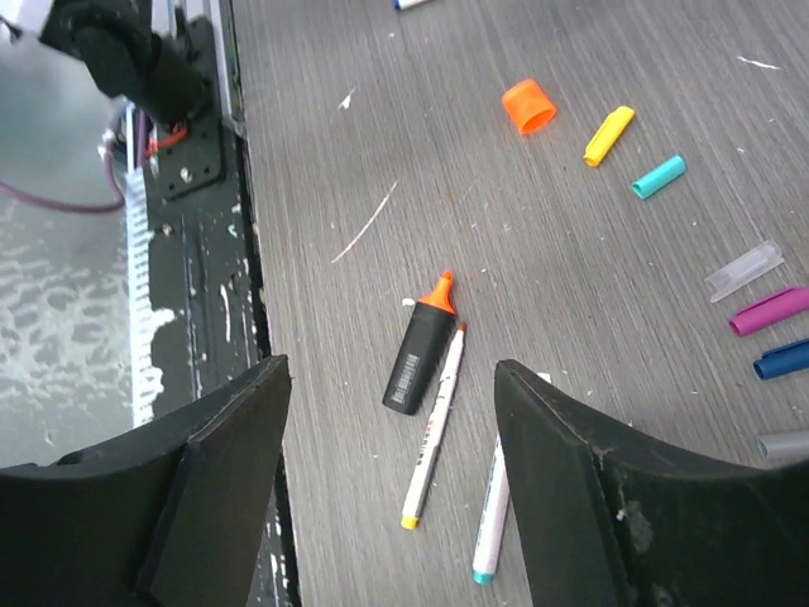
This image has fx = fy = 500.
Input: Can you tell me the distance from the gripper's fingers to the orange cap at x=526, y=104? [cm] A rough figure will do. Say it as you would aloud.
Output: twenty-seven centimetres
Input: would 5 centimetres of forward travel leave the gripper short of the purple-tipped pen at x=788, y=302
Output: yes
